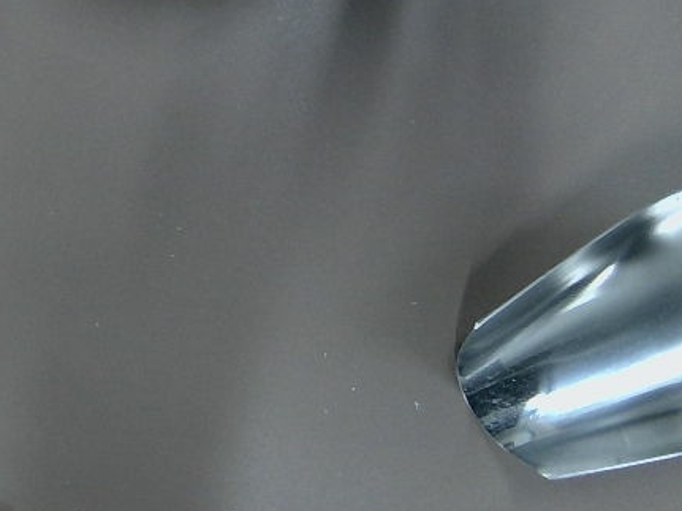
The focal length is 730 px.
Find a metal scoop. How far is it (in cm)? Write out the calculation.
Location: (617, 353)
Edge pixels: (592, 241), (637, 464)
Apparent size = sqrt((637 - 592)^2 + (464 - 241)^2) = 227 px
Physical size ≈ 8.9 cm
Depth = focal length * physical size / apparent size = 730 * 8.9 / 227 = 28.6 cm
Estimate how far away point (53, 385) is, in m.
0.314
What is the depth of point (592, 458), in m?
0.288
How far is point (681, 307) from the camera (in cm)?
28.1
